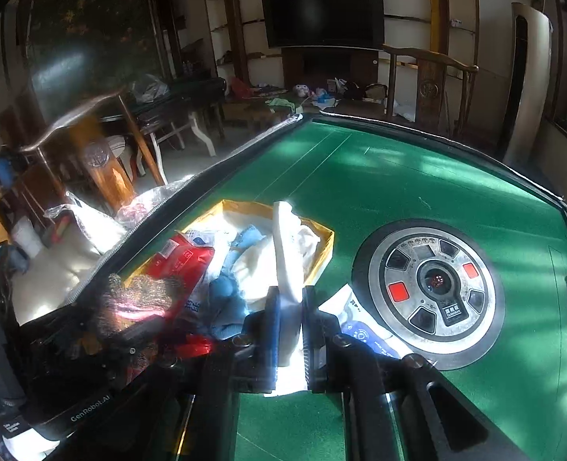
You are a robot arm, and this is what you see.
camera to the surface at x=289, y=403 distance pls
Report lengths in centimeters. 17.8 cm
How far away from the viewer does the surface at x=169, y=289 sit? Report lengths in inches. 6.9 in
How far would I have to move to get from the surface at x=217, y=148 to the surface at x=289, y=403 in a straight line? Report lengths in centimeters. 231.7 cm
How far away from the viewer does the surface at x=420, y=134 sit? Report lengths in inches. 20.5 in
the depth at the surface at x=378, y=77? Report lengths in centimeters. 180.1 cm
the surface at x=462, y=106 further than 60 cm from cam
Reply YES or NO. YES
